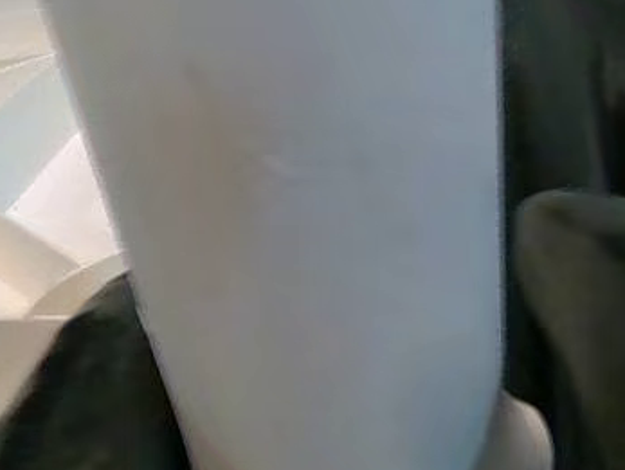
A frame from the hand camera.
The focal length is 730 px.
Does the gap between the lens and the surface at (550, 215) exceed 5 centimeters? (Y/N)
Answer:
Y
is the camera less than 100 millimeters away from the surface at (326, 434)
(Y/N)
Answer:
Y
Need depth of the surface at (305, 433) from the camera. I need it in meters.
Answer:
0.068 meters
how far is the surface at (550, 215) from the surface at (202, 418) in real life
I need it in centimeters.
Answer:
4.4 centimeters
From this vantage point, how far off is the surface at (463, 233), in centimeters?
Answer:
6.4 centimeters
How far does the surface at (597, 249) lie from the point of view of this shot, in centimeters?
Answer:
7.5 centimeters
